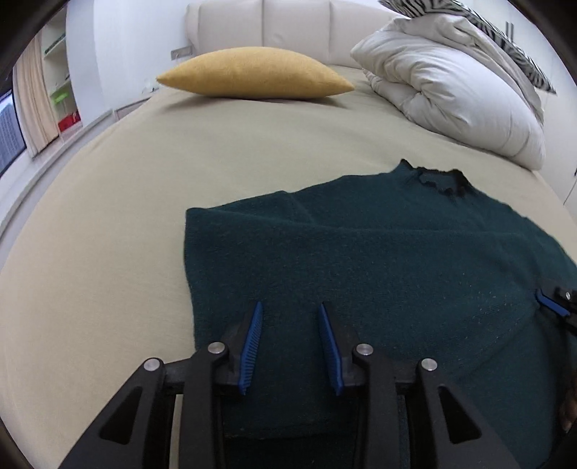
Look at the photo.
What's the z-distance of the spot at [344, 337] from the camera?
~86 mm

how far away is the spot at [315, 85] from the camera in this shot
~360 mm

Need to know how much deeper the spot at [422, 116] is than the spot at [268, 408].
~280 mm

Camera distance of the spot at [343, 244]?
~147 mm

